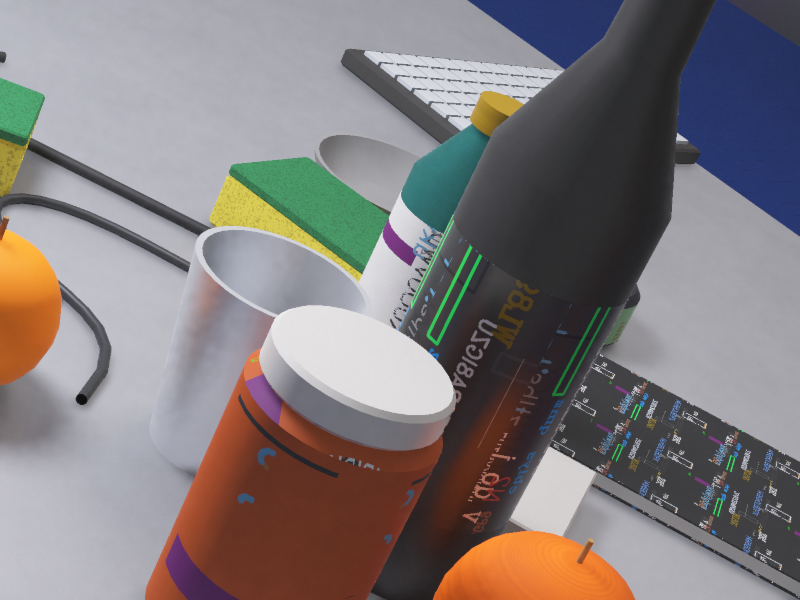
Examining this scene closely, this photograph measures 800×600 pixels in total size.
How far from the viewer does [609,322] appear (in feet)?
2.24

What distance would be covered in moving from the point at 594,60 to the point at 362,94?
61.3 cm

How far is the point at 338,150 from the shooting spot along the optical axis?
108.6 centimetres

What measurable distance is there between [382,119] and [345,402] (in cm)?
66.8

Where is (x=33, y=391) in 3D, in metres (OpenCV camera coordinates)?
(-0.154, 0.038, 0.747)

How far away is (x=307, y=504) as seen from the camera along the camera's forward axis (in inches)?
23.32

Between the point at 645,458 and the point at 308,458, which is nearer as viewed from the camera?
the point at 308,458

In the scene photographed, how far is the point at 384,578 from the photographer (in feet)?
2.35

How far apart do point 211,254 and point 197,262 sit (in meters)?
0.03

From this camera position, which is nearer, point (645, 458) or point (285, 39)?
point (645, 458)

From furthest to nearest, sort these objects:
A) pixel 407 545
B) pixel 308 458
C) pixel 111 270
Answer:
1. pixel 111 270
2. pixel 407 545
3. pixel 308 458

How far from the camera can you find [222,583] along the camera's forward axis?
0.61 m

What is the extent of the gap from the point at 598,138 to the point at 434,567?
7.46 inches

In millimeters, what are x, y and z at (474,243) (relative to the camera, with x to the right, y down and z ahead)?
(28, -21, 670)

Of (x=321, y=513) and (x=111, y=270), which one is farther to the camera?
(x=111, y=270)

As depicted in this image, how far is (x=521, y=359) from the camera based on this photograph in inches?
26.53

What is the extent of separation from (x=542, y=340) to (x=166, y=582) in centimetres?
16.6

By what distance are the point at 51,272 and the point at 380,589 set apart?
185 millimetres

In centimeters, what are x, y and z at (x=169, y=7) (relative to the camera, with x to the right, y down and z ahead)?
(-16.2, -20.5, 124.7)

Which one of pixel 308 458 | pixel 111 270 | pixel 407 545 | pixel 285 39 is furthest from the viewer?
pixel 285 39

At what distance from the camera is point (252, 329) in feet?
2.30

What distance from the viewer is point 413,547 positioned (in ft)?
2.33

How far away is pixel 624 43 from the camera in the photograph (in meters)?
0.65
